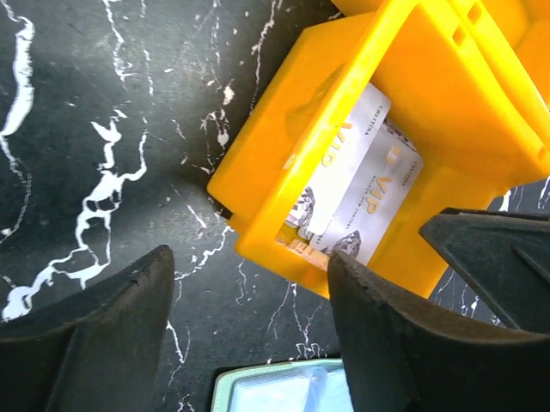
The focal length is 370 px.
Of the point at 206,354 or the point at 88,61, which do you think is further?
the point at 206,354

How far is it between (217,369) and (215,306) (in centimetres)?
4.8

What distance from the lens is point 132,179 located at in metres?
0.181

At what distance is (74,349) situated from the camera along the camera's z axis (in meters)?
0.065

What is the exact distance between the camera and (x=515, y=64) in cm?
16.4

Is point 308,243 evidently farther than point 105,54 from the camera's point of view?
Yes

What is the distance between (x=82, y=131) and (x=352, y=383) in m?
0.151

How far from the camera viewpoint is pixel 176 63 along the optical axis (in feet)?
0.574

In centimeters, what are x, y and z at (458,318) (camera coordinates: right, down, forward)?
(3.9, 2.4, 8.0)

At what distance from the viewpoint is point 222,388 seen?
24.1 cm

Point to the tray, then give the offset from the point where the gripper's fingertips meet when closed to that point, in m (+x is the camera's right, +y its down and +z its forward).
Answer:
(430, 87), offset (0.084, -0.075, 0.030)

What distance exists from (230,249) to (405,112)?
126mm

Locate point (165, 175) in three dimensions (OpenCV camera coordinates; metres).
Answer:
(-0.056, -0.016, 0.188)

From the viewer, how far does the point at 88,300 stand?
0.087m

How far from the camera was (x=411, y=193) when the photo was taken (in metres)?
0.248

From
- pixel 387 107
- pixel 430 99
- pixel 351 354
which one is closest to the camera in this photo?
pixel 351 354

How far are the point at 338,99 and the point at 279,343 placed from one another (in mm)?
184

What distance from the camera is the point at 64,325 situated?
0.068 m
